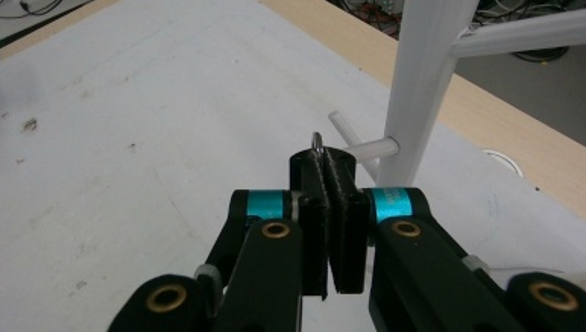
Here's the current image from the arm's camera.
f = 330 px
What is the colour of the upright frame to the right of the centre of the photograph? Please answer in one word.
White
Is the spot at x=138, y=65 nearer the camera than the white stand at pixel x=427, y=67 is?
no
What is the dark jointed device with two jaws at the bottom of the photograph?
A robotic gripper
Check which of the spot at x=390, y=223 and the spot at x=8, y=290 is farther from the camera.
the spot at x=8, y=290
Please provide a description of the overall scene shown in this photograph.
A robotic gripper with its jaws close together extends over a work surface, holding what appears to be a small metallic item at its tip. A frame made of bars stands beside the gripper, with a short peg projecting from it. Cables are visible beyond the far edges of the table.
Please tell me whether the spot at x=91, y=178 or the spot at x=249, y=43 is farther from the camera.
the spot at x=249, y=43
